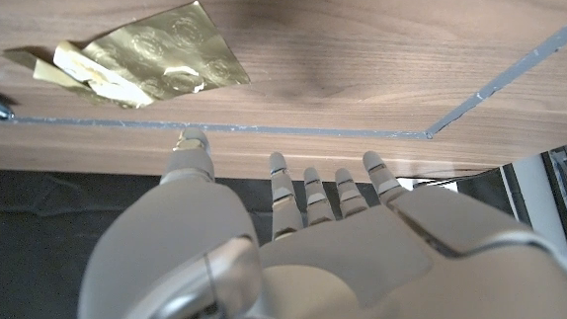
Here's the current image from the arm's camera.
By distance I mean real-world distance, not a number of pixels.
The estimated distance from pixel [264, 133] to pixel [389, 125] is 162 mm.
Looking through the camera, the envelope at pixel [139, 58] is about 203 mm away.
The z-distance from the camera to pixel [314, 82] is 207 mm.
